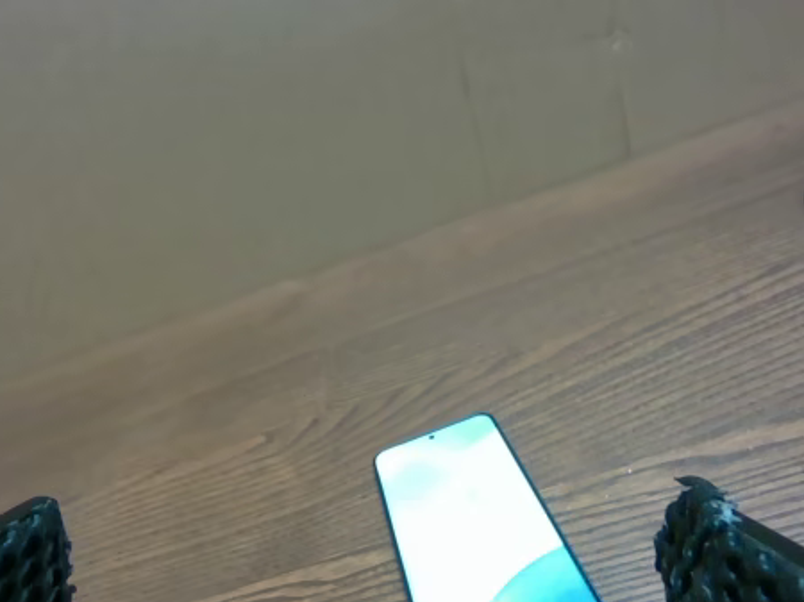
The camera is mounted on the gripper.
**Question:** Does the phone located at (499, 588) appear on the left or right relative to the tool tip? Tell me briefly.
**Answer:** Relative to the end effector, the phone located at (499, 588) falls on the right.

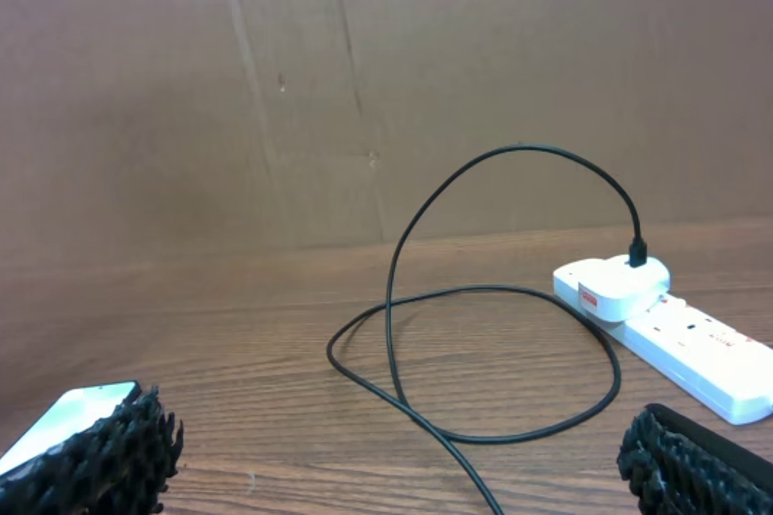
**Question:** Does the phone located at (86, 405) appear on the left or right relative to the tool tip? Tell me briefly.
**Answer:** Relative to the end effector, the phone located at (86, 405) falls on the left.

